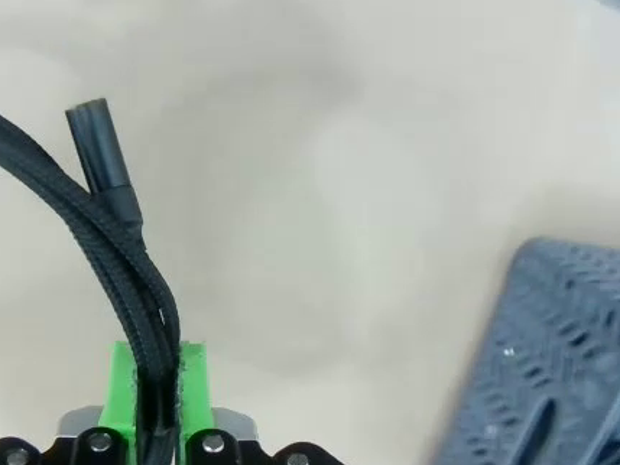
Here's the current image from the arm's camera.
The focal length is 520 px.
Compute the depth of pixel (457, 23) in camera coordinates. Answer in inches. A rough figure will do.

Roughly 10in.

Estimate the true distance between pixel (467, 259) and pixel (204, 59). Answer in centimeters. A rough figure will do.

Best guess: 18cm.

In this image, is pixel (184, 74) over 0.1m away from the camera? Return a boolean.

True

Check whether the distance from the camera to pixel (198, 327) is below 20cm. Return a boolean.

False

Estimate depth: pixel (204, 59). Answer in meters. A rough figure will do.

Approximately 0.24m.

